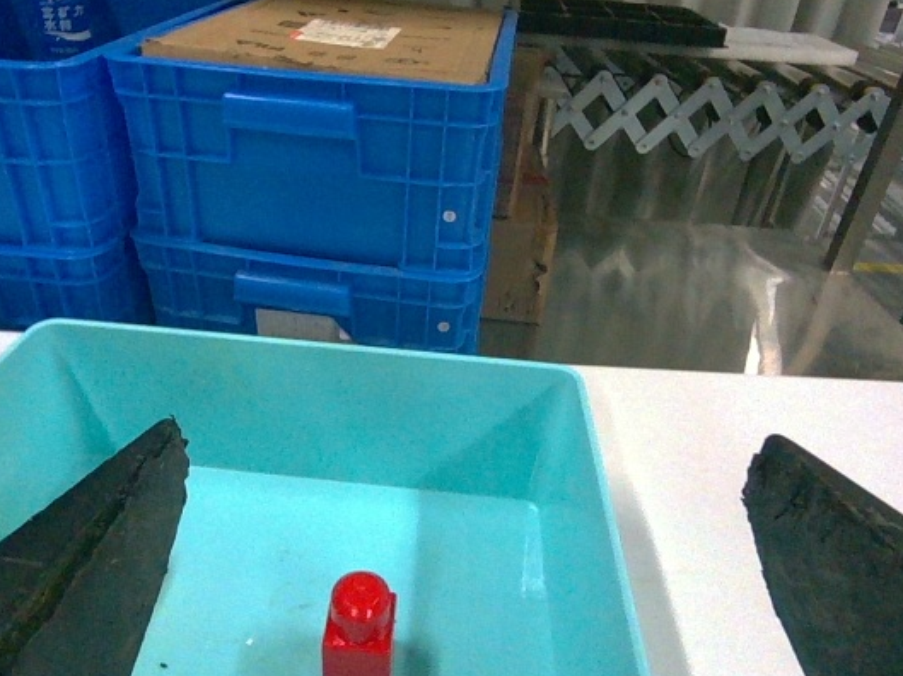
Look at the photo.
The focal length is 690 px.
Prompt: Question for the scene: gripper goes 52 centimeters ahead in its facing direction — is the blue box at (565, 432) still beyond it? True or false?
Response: false

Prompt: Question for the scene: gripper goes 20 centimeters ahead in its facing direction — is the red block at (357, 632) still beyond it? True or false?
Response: false

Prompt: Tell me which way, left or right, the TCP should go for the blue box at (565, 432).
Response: right

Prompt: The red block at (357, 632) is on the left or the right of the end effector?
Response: left

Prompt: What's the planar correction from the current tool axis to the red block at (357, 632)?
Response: 3.1 centimeters to the left, 20.6 centimeters down

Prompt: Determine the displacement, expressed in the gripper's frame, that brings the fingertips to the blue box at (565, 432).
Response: 7.6 centimeters to the right, 18.5 centimeters down, 21.2 centimeters forward

